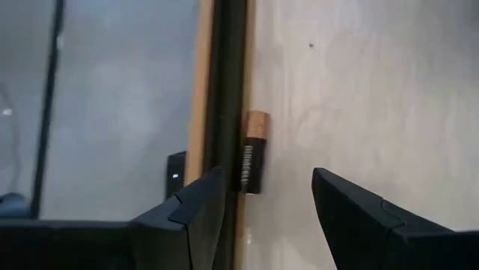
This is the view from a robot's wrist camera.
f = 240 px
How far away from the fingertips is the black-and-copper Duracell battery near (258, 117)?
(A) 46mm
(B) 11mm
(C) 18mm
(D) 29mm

A

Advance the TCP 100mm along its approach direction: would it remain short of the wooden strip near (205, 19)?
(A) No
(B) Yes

A

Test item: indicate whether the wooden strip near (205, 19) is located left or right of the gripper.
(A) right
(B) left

B

